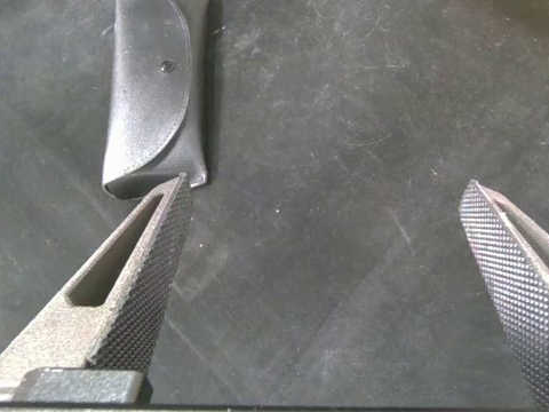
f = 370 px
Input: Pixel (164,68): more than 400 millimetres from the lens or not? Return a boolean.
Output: false
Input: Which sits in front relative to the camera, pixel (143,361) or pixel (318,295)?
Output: pixel (143,361)
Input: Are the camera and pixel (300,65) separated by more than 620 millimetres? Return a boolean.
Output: false
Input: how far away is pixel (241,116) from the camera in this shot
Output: about 280 millimetres
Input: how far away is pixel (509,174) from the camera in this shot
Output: about 221 millimetres
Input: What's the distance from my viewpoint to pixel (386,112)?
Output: about 250 millimetres
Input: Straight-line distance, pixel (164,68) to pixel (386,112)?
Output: about 160 millimetres
